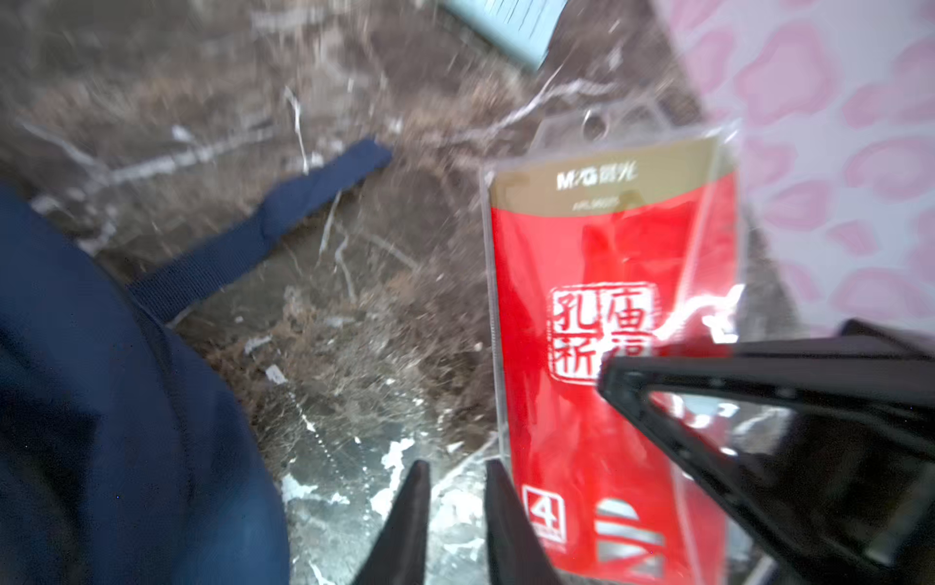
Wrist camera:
<question>With x increasing rightward, is the step dx from the red pack at (611, 222) to the image centre positive?</question>
<answer>no</answer>
<question>If this photo were flipped horizontally, which side of the red pack at (611, 222) would the navy strap at (209, 266) appear on, left or right?</question>
<answer>right</answer>
